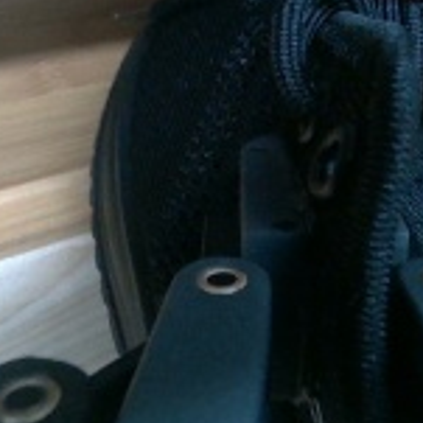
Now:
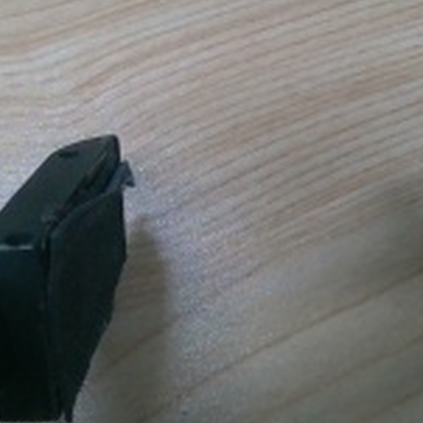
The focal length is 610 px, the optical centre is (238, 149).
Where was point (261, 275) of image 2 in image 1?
out of view
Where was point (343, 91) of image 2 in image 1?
out of view
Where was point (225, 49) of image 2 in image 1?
out of view
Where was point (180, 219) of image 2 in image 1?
out of view
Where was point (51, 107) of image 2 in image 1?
out of view
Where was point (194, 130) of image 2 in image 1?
out of view
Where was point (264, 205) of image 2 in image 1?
out of view
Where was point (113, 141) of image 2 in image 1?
out of view
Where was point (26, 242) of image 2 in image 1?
on the gripper
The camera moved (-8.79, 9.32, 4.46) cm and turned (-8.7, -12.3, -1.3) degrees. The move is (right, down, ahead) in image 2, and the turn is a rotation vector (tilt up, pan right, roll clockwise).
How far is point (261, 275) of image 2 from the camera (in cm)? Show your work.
In image 1: out of view, so can't triangulate
Depth ~ 10.7 cm
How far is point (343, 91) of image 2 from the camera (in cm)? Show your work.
In image 1: out of view, so can't triangulate
Depth ~ 12.7 cm
